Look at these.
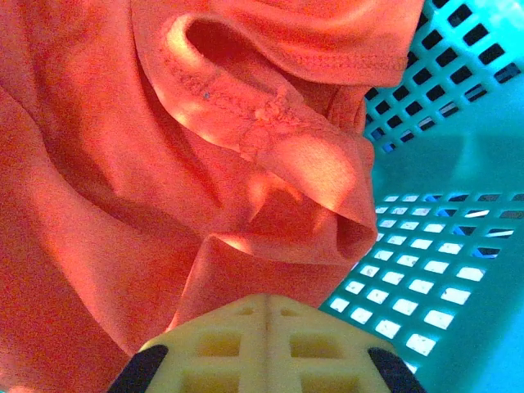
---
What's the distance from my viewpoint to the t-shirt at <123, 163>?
0.118 m
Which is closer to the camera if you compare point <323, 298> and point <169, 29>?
point <169, 29>
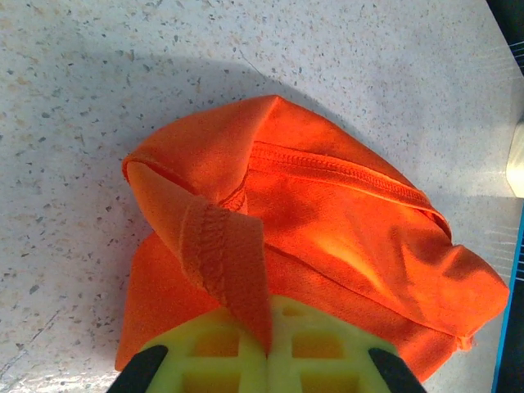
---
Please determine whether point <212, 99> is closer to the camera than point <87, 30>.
nope
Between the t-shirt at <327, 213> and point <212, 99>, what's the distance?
0.105 m
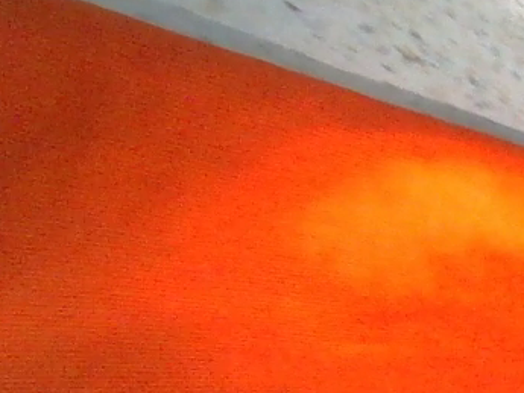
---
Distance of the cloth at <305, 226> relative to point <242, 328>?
0.032 m
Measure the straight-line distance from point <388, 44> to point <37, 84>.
0.093 m
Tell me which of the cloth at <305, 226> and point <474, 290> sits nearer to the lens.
the cloth at <305, 226>
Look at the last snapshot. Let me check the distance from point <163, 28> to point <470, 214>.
0.106 m
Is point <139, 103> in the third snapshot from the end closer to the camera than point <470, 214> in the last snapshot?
yep
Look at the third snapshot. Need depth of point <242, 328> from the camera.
0.157 m
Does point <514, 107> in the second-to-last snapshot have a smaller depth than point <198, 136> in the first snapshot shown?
nope
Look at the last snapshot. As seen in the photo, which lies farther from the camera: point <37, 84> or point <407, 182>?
point <407, 182>
